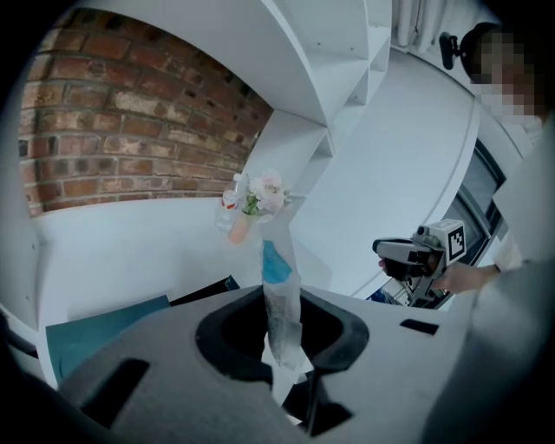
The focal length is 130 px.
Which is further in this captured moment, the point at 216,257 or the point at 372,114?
the point at 372,114

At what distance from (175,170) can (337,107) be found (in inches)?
22.42

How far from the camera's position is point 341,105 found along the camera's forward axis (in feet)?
1.004

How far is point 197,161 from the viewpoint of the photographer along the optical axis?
414mm

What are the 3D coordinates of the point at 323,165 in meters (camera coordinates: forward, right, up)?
(0.614, 0.228, 0.285)

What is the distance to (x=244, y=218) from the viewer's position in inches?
17.24

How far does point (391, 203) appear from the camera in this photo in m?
0.719

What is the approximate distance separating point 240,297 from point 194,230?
0.410 metres

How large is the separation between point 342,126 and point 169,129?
0.715 m

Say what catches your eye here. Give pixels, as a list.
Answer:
- brick wall [113,112]

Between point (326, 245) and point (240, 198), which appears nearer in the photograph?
point (240, 198)

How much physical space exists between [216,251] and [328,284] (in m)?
0.557

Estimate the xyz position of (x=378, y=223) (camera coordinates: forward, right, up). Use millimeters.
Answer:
(777, 695, -13)

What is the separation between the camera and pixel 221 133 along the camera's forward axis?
409 mm

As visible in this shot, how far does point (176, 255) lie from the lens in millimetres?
302

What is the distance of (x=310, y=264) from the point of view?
67.6cm

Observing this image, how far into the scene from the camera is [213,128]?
14.78 inches

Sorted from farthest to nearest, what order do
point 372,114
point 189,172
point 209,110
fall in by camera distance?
point 372,114 → point 189,172 → point 209,110
